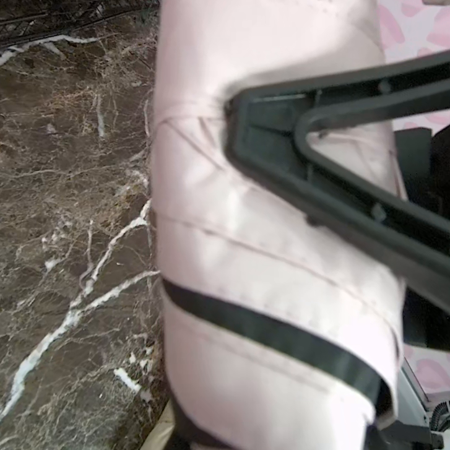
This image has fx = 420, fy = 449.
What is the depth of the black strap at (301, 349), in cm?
8.0
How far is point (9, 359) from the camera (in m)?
0.26
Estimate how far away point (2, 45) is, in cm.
32.9
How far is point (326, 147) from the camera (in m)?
0.09
